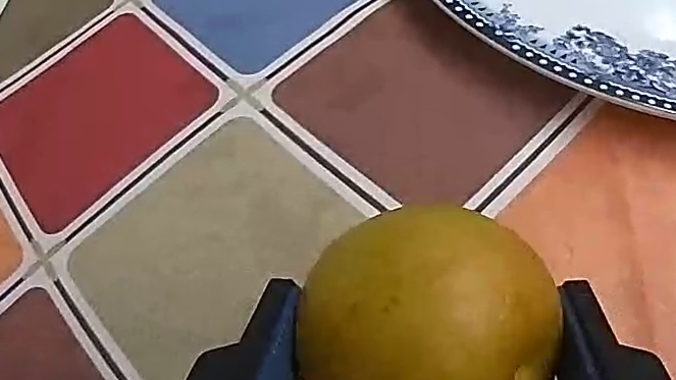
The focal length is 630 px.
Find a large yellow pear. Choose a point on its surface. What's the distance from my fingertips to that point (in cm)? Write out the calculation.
Where the fingertips would meet: at (426, 299), depth ≈ 13.1 cm
Large yellow pear: at (431, 335), depth ≈ 8.7 cm
Ahead = object depth − fingertip depth = 8.7 − 13.1 = -4.4 cm
Right of the fingertips ≈ 0.1 cm
Down from the fingertips ≈ -0.6 cm
Total distance = √(ahead² + right² + down²) = √((-4.4)² + 0.1² + (-0.6)²) = 4.4 cm
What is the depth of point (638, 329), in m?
0.132
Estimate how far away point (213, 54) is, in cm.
18.9
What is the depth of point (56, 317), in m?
0.137
